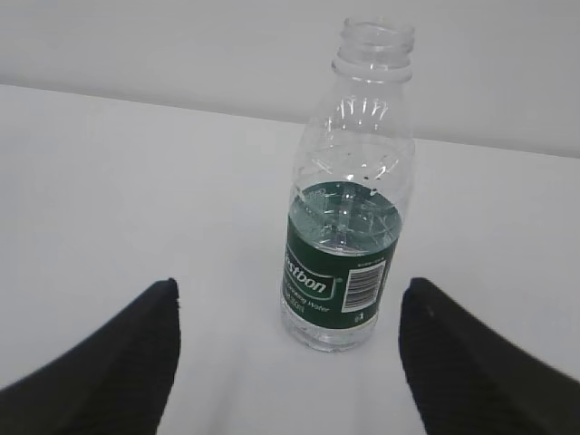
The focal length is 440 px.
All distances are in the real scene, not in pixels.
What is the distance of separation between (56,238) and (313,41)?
0.312 metres

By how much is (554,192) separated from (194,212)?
326 millimetres

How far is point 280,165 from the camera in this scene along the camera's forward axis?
16.74 inches

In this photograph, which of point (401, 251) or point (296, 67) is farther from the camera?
point (296, 67)

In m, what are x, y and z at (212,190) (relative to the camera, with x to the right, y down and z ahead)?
(-0.068, -0.009, 0.382)

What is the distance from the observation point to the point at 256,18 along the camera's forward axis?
46.6 centimetres

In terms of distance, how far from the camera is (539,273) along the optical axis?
0.321m

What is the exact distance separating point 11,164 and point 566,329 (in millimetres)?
450

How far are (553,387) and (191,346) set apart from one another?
21.4 centimetres

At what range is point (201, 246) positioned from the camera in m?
0.323

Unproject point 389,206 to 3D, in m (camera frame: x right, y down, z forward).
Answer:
(0.044, 0.002, 0.203)

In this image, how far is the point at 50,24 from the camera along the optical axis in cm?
50.3

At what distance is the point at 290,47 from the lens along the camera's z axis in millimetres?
478

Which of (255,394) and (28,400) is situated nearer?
(28,400)

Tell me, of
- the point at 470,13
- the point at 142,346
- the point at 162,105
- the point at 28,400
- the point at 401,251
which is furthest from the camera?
the point at 162,105

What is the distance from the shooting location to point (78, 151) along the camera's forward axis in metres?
0.421

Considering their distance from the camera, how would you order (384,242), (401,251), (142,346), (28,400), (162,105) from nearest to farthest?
(28,400), (142,346), (384,242), (401,251), (162,105)

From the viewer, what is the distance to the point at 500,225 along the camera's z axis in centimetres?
36.7

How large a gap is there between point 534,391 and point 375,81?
13.1 centimetres

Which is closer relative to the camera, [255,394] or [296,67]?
[255,394]

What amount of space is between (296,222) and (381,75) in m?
0.078

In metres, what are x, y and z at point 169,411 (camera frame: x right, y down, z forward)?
(-0.060, 0.104, 0.221)

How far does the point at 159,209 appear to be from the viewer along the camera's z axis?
14.01 inches
